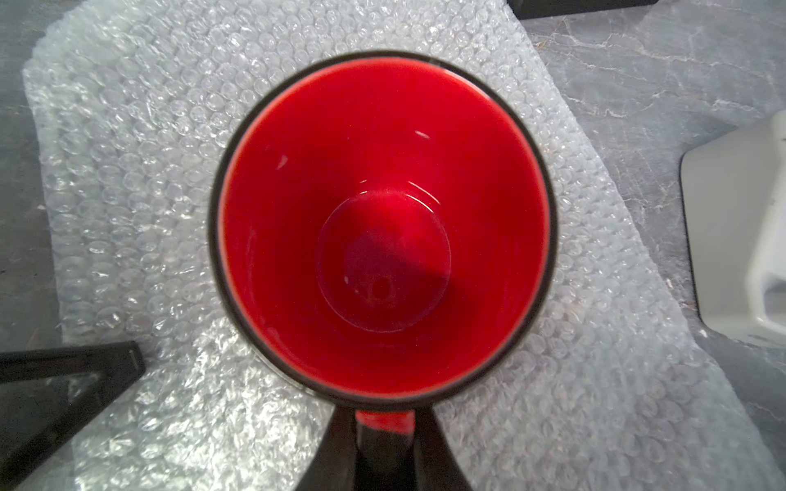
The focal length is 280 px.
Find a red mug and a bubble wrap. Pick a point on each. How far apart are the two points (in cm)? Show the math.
Red mug: at (380, 261), depth ≈ 12.8 cm
Bubble wrap: at (610, 406), depth ≈ 14.6 cm
Offset in the image plane ≈ 14.2 cm
Depth offset = 14.6 − 12.8 = 1.8 cm
Total distance = √(offset in the image plane² + depth offset²) = √(14.2² + 1.8²) = 14.3 cm
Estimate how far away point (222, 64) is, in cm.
18.5
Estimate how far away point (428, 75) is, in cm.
7.8
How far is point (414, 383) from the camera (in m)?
0.07
